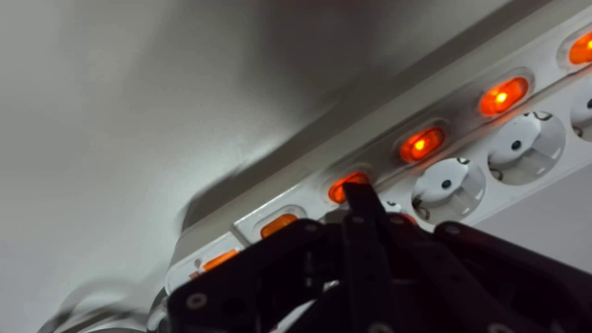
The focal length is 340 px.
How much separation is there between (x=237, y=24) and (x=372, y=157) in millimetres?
95

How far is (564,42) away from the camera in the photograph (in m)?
0.149

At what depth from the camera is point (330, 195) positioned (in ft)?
0.567

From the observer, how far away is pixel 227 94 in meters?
0.185

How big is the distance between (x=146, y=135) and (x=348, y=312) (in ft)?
0.503

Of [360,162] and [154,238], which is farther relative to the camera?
[154,238]

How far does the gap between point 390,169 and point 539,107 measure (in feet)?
0.240

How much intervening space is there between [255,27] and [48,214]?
0.542 feet

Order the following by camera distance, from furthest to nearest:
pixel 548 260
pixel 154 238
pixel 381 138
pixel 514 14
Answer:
pixel 154 238
pixel 514 14
pixel 381 138
pixel 548 260

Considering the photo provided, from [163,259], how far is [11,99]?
0.124m

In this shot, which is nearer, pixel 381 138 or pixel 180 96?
pixel 381 138

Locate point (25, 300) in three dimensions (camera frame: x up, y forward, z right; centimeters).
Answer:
(-9.0, 22.9, -18.4)

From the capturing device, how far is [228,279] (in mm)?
93

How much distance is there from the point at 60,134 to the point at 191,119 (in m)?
0.071

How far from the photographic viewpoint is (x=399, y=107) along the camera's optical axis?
6.73 inches

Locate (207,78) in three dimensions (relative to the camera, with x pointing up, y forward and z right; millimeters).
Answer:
(48, 180, -48)

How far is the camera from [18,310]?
232mm

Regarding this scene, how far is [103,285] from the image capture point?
9.07 inches

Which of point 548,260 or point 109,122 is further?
point 109,122

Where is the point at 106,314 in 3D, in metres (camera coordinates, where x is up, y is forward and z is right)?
(-0.104, 0.241, -0.136)

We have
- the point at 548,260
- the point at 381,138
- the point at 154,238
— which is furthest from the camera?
the point at 154,238

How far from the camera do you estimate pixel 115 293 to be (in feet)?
0.768

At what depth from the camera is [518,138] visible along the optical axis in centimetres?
17.7
